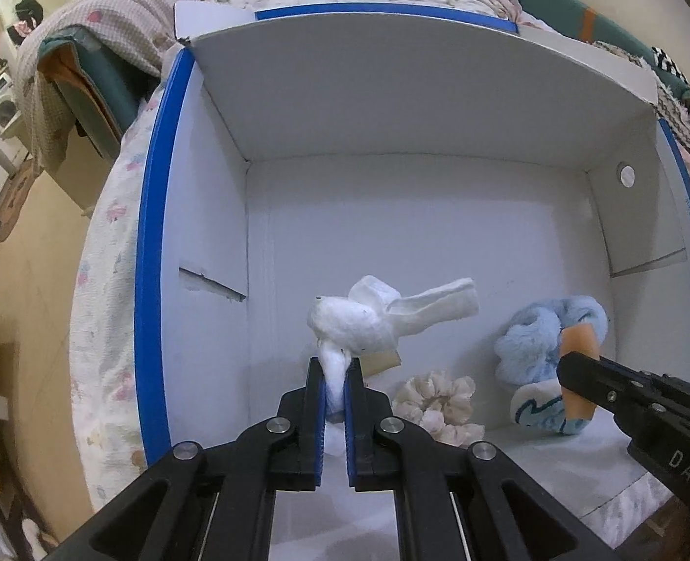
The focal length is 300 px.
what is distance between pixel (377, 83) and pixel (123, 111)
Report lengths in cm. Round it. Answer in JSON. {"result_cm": 41}
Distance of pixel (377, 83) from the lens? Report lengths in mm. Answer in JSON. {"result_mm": 145}
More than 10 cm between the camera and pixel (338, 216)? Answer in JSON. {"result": true}
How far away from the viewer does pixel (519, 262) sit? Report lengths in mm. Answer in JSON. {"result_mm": 205}
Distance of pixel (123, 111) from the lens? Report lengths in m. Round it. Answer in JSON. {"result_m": 0.31}
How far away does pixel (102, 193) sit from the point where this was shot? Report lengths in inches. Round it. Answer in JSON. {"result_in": 10}
